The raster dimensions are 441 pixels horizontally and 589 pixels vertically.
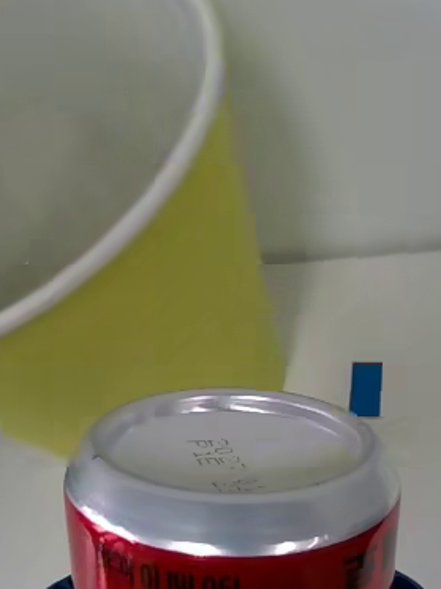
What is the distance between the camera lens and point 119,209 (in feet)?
1.319

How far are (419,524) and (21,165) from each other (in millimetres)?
306

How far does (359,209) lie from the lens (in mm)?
412

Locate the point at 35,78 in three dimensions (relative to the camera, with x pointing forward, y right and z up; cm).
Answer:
(33.5, -9.5, 11.0)

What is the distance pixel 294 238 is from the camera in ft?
1.460

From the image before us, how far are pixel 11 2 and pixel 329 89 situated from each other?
16.1 centimetres

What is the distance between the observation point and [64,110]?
35.1 cm

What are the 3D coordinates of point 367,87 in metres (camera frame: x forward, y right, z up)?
(0.335, 0.076, 0.106)

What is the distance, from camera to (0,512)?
1.350ft

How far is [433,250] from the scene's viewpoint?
0.436 m

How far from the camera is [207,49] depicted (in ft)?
0.785

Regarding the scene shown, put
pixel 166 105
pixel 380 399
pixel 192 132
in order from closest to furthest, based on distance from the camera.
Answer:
pixel 192 132
pixel 166 105
pixel 380 399

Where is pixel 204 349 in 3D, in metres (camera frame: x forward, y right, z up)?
(0.269, -0.007, -0.024)

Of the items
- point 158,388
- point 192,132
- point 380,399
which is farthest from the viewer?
point 380,399

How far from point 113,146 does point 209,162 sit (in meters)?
0.170

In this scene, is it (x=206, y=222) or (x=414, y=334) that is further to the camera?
(x=414, y=334)

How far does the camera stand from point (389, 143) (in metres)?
0.363

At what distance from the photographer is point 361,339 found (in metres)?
0.413

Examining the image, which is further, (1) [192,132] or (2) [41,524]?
(2) [41,524]

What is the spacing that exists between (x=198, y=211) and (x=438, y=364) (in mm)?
235

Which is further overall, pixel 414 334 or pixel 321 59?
pixel 414 334

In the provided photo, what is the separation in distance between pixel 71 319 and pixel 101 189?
0.694 ft

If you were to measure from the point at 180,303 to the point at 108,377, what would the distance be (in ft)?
0.129
